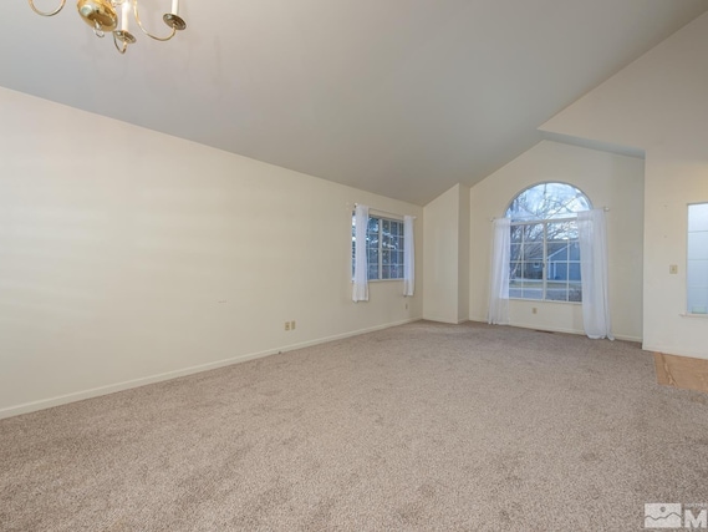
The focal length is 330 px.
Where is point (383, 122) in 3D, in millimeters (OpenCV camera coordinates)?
(336, -1640, 3746)

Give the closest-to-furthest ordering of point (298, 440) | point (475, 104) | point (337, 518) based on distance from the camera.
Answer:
point (337, 518), point (298, 440), point (475, 104)

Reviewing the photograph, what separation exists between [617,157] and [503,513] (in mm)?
5480

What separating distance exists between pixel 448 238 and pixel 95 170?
17.2 ft

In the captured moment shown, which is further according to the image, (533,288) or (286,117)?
(533,288)

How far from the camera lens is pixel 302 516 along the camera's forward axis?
142 centimetres

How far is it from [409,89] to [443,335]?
11.2 ft

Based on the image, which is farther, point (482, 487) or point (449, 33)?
point (449, 33)

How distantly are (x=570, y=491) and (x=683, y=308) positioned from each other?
12.6ft

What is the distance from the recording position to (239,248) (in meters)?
3.55

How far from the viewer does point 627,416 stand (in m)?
2.40

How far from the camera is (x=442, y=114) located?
3.91 meters

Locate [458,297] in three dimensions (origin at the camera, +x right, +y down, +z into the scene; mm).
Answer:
(1905, 565, 6022)

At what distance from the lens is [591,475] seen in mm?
1728

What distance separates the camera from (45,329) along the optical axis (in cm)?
242

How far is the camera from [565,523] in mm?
1399

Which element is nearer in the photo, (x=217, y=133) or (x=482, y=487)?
(x=482, y=487)

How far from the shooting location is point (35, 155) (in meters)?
2.37

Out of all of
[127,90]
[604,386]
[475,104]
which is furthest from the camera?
[475,104]

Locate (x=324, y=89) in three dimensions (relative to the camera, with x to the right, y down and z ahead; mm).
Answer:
(-281, -1636, 3018)

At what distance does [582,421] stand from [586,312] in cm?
335

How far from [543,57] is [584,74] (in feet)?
3.17

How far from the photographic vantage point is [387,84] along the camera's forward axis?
3.21 m
